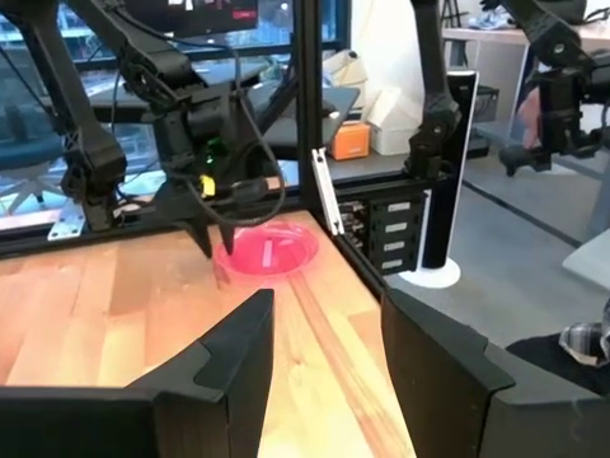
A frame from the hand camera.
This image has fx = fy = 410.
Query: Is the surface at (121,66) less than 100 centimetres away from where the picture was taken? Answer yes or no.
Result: Yes
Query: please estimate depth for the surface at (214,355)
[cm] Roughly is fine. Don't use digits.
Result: Seven centimetres
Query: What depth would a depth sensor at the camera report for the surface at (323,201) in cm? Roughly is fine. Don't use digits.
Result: Sixty-nine centimetres
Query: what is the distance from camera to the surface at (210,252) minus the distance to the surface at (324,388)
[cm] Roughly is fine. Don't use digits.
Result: Eighteen centimetres
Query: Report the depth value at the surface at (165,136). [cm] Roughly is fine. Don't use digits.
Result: Forty-nine centimetres
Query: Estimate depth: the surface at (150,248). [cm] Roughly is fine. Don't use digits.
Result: Sixty-four centimetres
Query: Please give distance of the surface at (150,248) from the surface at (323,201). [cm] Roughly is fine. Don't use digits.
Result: Twenty-nine centimetres
